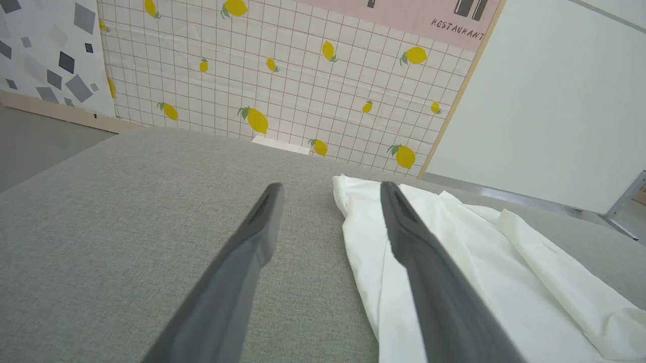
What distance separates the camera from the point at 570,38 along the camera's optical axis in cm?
88.8

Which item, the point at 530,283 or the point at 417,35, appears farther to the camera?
the point at 417,35

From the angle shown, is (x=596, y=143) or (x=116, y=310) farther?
(x=596, y=143)

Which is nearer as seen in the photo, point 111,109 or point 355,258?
point 355,258

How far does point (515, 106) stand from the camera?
103.0 centimetres

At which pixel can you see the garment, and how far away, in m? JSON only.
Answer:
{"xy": [505, 262], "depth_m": 0.291}

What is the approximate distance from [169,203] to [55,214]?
0.100 metres

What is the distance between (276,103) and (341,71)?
0.264m

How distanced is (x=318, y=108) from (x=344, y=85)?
12.4 cm

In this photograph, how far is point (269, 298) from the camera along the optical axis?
204 millimetres

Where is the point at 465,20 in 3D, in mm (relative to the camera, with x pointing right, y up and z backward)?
(441, 472, -752)

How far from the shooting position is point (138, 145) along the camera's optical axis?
0.374m

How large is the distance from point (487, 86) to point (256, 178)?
106.6 centimetres

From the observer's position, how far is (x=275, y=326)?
18.6 centimetres

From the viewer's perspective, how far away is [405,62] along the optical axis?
0.823m

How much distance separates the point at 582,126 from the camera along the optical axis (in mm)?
1050

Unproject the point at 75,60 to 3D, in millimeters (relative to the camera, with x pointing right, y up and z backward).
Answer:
(-946, 430, -896)

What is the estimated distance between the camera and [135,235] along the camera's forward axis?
0.749ft
